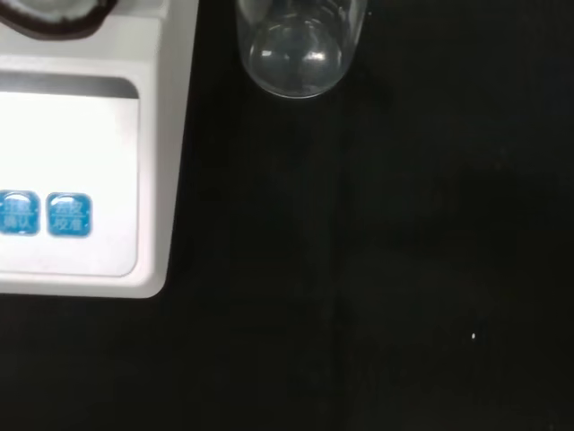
Which is the closer of the two, the spot at column 118, row 183 or the spot at column 337, row 254? the spot at column 118, row 183
Would the spot at column 333, row 335 be more than 20 inches from the camera in this shot? Answer yes or no. no
What's the camera depth reading for the spot at column 311, row 332? Give it in inches. roughly 7.8 inches
At what distance from the camera does the spot at column 285, row 386 appear? Give it in inches. roughly 7.5 inches
